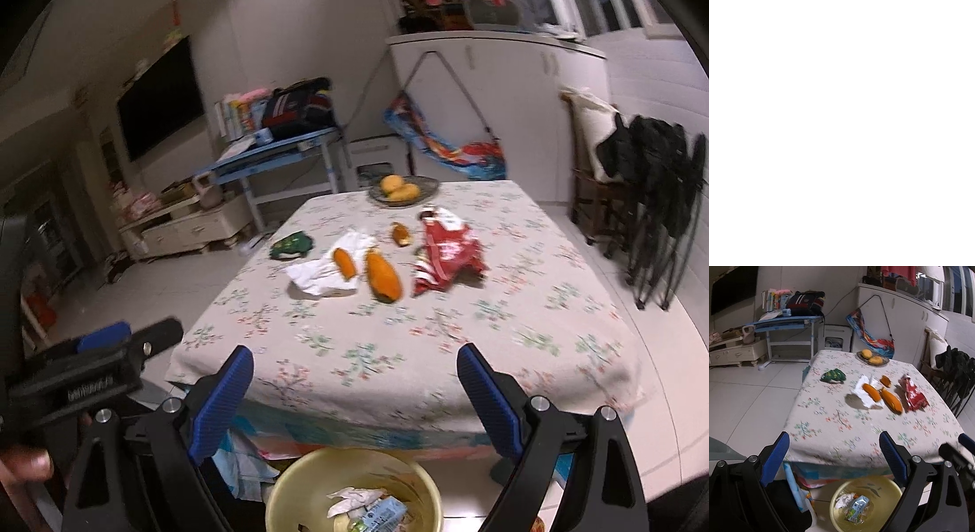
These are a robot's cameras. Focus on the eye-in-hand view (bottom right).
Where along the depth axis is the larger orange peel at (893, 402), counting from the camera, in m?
0.298 m or so.
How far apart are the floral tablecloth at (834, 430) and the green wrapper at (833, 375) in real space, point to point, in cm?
They're about 17.4 cm apart.
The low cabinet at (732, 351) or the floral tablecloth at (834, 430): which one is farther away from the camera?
The more distant is the low cabinet.
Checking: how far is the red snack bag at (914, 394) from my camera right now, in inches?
It's roughly 13.4 in from the lens.
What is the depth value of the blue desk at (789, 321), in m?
0.939 m or so.
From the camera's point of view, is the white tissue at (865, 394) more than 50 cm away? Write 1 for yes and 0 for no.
0
